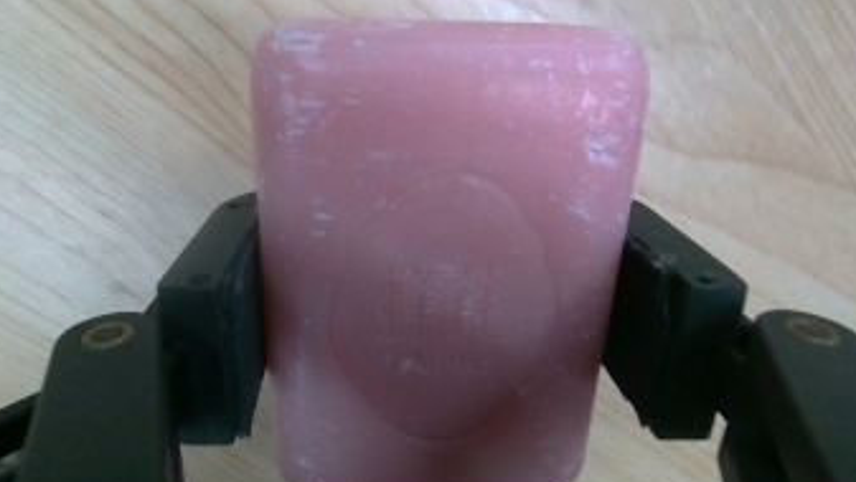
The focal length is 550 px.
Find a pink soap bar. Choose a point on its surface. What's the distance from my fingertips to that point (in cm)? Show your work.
Where the fingertips would meet: pixel (438, 255), depth ≈ 11.2 cm
Pink soap bar: pixel (450, 130), depth ≈ 6.2 cm
Ahead = object depth − fingertip depth = 6.2 − 11.2 = -5.0 cm
Right of the fingertips ≈ -0.3 cm
Down from the fingertips ≈ -1.8 cm
Total distance = √(ahead² + right² + down²) = √((-5.0)² + (-0.3)² + (-1.8)²) = 5.3 cm
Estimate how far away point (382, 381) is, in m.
0.075
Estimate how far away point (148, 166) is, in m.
0.112
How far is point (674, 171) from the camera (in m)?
0.120
